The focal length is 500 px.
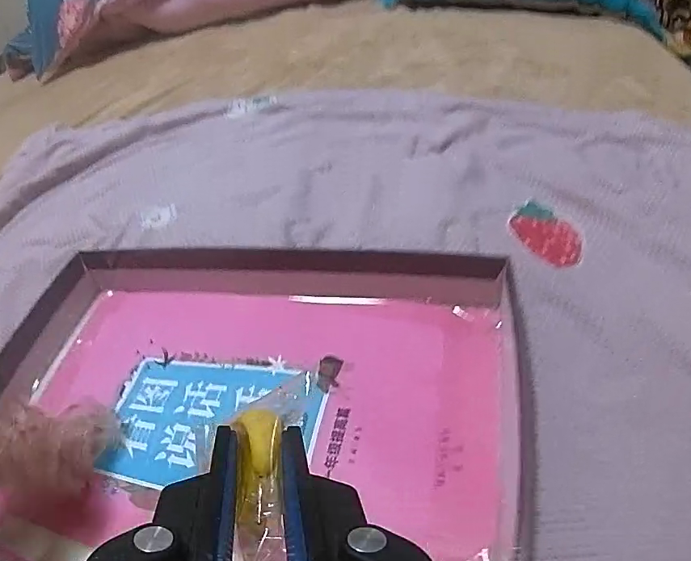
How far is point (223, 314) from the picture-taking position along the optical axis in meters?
0.32

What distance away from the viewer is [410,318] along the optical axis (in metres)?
0.30

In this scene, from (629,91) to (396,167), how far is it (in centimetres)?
39.8

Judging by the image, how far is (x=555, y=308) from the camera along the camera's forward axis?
0.28 metres

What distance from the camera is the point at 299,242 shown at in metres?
0.35

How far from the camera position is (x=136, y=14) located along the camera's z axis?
3.282 ft

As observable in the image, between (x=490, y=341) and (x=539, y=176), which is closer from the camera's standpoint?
(x=490, y=341)

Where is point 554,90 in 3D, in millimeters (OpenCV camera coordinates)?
(269, -238, 552)

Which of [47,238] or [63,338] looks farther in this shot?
[47,238]

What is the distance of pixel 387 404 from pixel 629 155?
14.05 inches

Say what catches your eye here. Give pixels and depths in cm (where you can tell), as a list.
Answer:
- book (180,403): 26.2 cm
- tray (285,258): 31.0 cm
- clear bag (257,517)
- blurred hair bow (52,445): 21.5 cm

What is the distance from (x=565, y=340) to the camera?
0.27 m

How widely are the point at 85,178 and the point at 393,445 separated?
43.6 centimetres

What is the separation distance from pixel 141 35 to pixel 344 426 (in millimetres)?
1204

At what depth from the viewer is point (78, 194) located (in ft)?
1.49

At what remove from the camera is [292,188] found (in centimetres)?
40.9

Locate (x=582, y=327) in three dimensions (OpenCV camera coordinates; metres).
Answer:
(0.142, 0.025, 0.271)

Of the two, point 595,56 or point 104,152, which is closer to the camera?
point 104,152
